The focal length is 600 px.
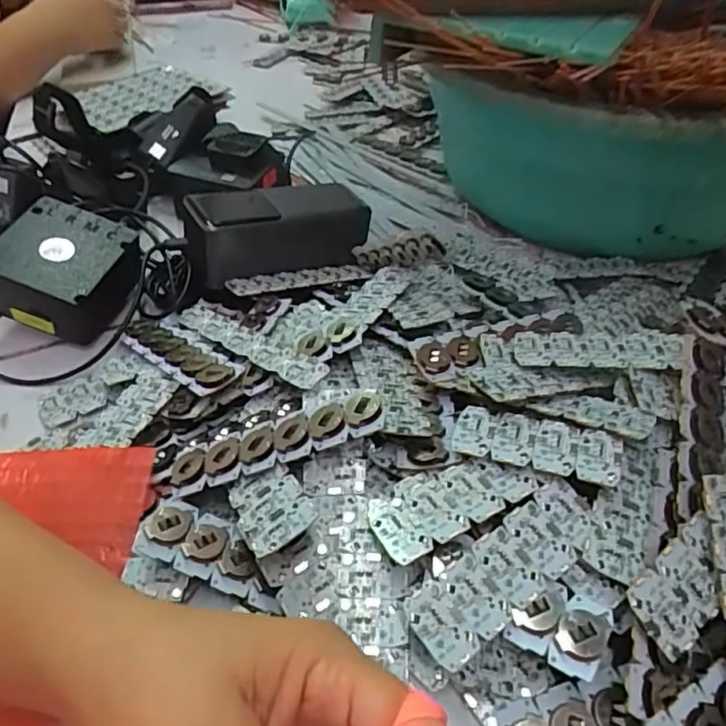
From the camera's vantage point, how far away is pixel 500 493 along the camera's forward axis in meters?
0.26

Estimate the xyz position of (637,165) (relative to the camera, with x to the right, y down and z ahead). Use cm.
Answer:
(17.2, -12.4, 37.3)

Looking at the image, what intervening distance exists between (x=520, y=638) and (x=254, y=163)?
0.40 metres

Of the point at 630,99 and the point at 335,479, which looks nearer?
the point at 335,479

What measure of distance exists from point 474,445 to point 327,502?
0.07 m

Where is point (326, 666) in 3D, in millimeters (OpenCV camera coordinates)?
(-11, 92, 180)

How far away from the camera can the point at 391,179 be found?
0.55 metres

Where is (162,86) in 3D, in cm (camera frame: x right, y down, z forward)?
(-20.7, -28.6, 61.5)

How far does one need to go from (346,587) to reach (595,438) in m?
0.13

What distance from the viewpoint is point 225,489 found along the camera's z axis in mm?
281

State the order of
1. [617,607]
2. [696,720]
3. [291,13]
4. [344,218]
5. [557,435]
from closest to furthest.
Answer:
[696,720], [617,607], [557,435], [344,218], [291,13]

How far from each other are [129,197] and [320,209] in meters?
0.18

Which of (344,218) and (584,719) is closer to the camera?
(584,719)

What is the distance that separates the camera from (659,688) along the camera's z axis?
21.6 cm

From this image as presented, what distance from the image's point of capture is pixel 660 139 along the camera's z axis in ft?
1.14

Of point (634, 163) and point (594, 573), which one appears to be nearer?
point (594, 573)

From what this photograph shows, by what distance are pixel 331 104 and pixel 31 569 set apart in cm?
58.1

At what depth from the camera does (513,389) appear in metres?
0.28

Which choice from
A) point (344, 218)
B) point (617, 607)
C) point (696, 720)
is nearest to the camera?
point (696, 720)

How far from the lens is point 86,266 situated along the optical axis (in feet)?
1.24

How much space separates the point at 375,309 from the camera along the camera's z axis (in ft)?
1.21

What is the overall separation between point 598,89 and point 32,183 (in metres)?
0.38

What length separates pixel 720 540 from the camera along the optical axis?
22.6 cm
